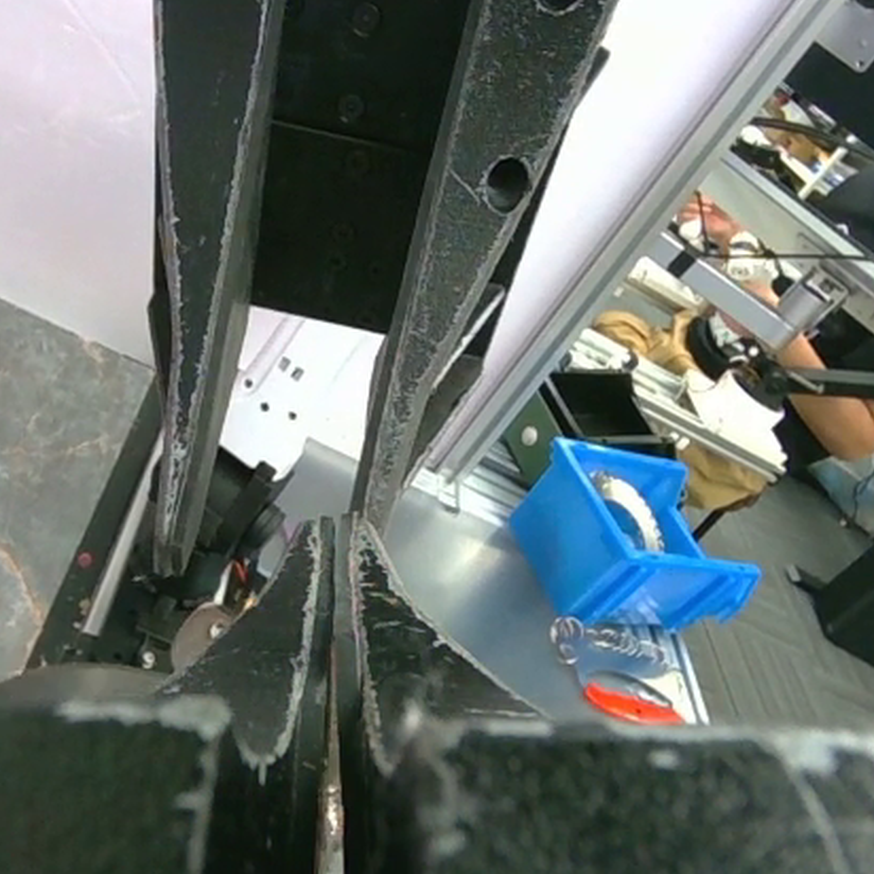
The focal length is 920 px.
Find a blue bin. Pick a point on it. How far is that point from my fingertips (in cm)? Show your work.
Where the fingertips would meet: at (337, 541), depth ~ 14.9 cm
Blue bin: at (612, 582), depth ~ 86.0 cm
Ahead = object depth - fingertip depth = 86.0 - 14.9 = 71.1 cm
Right of the fingertips ~ 25.0 cm
Down from the fingertips ~ 12.8 cm
Total distance = sqrt(ahead**2 + right**2 + down**2) = sqrt(71.1**2 + 25.0**2 + 12.8**2) = 76.4 cm
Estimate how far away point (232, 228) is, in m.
0.162
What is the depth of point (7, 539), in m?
0.642
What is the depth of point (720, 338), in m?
1.508
